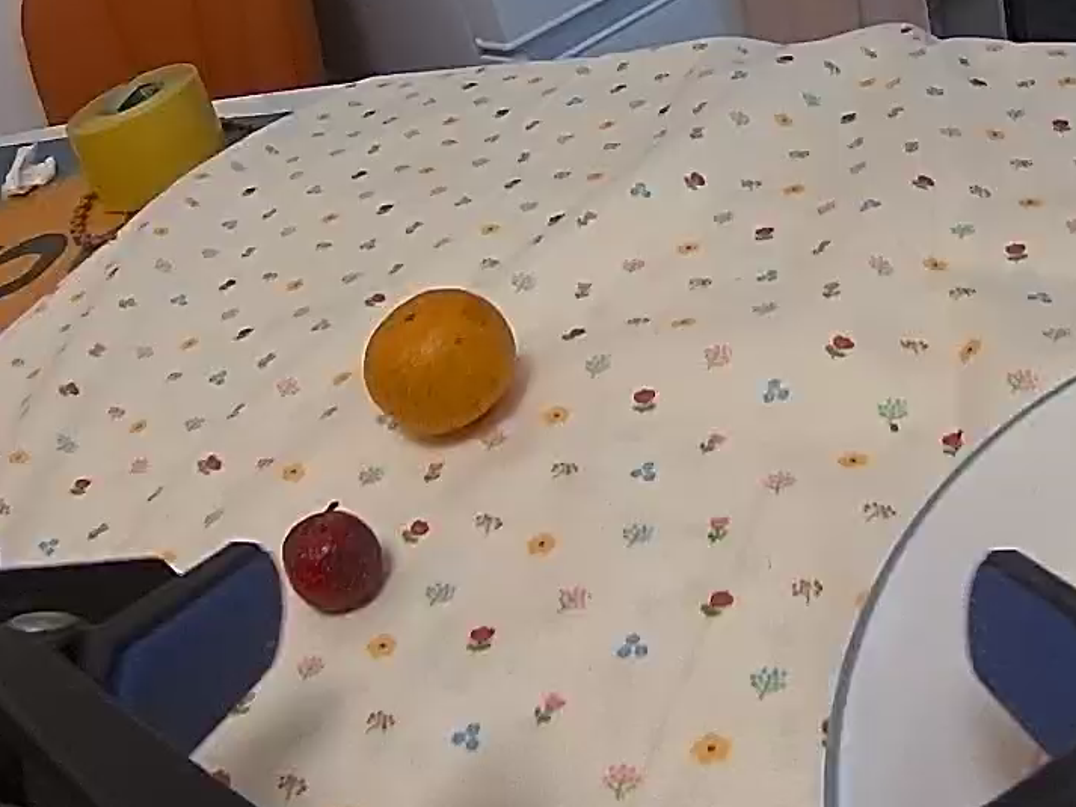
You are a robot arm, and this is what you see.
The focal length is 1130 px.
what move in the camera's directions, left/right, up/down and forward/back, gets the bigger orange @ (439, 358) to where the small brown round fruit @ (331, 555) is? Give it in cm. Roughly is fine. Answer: left: 2; down: 5; back: 4
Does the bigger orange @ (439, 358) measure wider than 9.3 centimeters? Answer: no
